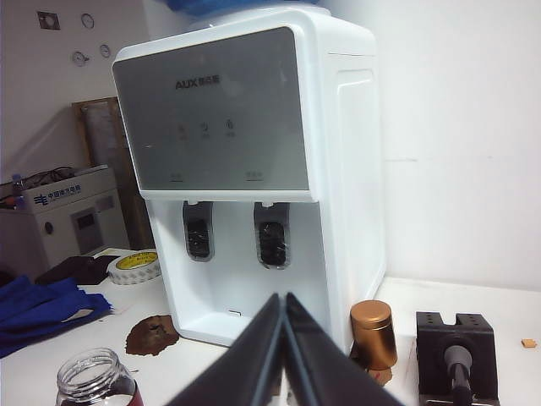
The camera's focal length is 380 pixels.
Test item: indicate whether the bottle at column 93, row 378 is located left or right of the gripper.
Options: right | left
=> left
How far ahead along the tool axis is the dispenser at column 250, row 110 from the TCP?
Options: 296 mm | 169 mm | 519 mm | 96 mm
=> 296 mm
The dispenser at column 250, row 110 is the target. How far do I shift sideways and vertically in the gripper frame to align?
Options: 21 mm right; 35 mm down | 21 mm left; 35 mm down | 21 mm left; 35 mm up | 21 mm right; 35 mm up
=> 21 mm left; 35 mm down
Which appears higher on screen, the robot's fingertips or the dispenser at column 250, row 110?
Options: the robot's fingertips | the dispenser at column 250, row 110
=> the dispenser at column 250, row 110
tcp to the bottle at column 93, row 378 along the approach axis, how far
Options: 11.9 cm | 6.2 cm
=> 11.9 cm
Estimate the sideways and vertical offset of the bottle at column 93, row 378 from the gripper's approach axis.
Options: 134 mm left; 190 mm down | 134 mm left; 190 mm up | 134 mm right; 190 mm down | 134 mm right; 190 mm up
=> 134 mm left; 190 mm down
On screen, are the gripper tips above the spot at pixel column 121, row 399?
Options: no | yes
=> yes
